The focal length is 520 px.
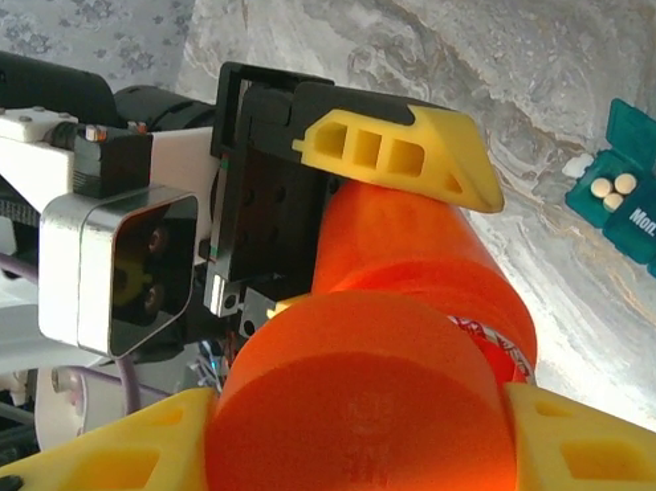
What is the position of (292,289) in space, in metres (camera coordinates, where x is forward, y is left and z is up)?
(0.198, 0.013, -0.016)

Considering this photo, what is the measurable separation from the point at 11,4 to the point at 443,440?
27.58 inches

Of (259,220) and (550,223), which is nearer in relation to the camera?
(259,220)

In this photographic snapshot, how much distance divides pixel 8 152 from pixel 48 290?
0.130ft

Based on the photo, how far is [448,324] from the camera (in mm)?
84

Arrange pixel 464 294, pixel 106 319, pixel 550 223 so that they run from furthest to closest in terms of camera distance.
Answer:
pixel 550 223 → pixel 106 319 → pixel 464 294

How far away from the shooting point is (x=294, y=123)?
16.2cm

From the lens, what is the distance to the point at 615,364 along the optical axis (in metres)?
0.30

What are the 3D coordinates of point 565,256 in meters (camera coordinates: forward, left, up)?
(0.315, -0.147, -0.007)

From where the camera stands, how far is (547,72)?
312 mm

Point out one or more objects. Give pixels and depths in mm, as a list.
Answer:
- teal pill box (655, 215): 254 mm
- orange cap (363, 421): 76 mm

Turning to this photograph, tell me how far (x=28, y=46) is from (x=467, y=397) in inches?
28.10

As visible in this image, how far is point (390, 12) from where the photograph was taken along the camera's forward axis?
402 millimetres

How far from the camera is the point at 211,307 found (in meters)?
0.21

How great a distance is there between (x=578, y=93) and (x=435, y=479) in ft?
0.94

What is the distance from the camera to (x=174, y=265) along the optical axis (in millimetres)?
160

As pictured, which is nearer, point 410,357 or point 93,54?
point 410,357

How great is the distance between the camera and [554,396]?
0.09 metres
